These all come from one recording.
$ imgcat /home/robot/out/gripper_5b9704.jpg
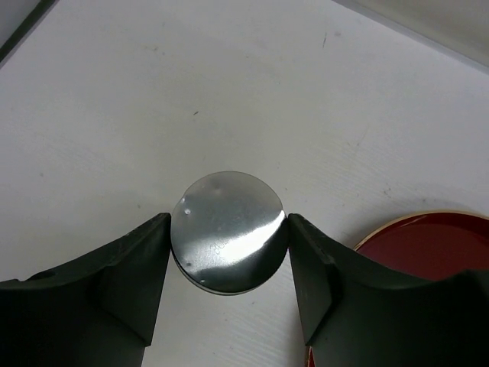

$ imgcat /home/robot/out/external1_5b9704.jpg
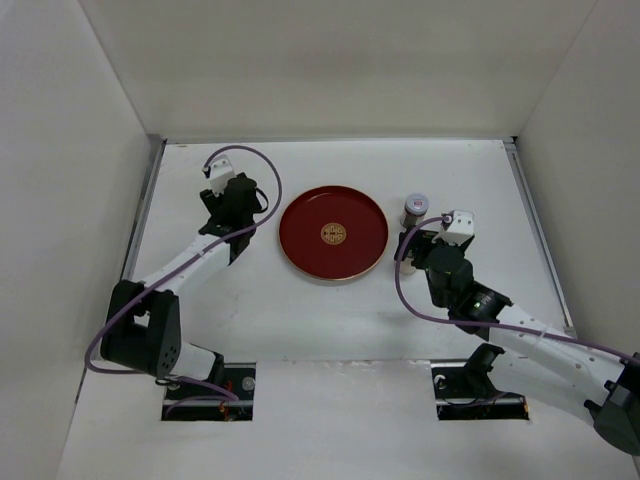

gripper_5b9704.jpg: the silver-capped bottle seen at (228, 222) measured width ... 5.3 cm
